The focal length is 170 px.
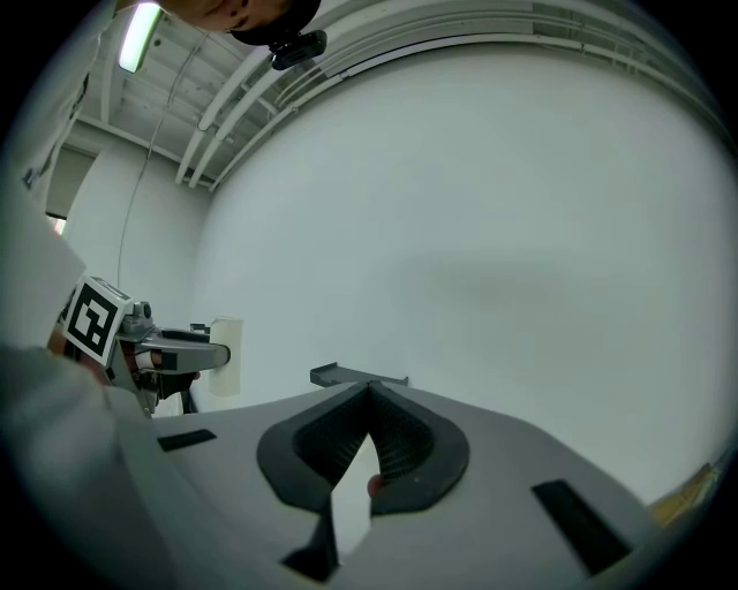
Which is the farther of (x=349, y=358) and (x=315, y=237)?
(x=315, y=237)

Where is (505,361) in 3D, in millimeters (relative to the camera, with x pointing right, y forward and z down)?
(230, 242, 114)

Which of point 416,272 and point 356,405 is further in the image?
point 416,272

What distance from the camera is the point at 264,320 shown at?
540 mm

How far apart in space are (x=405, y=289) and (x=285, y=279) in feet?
1.245

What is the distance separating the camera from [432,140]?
0.355 meters

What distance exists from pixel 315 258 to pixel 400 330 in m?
0.299

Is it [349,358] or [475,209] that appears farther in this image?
[349,358]

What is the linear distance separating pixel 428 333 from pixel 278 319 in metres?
0.441

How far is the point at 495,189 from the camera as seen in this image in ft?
0.916

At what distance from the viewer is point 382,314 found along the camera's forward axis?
35.4 cm

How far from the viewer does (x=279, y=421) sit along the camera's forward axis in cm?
5.7

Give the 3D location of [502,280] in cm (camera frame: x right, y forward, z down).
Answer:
(23.0, 26.2, -2.4)

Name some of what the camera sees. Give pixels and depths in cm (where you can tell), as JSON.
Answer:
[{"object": "holder", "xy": [358, 375], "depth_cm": 33.9}, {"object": "tube", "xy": [226, 382]}]

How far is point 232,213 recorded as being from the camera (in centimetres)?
89.4

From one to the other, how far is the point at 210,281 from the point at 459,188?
137.7cm

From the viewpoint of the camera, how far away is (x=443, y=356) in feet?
0.954

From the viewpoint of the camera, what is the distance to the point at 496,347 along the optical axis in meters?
0.253
